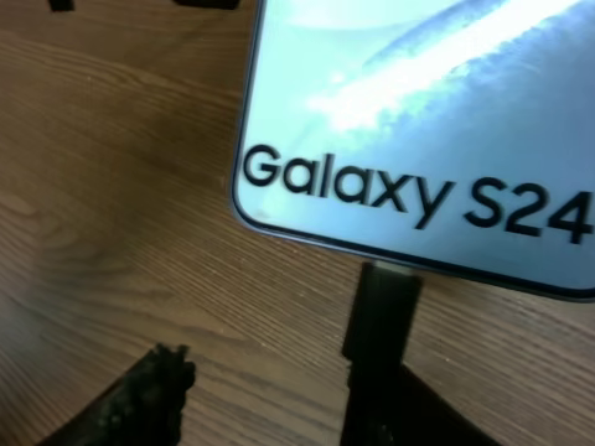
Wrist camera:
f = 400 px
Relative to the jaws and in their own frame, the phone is 3.3cm right, 5.3cm up and 0.1cm forward.
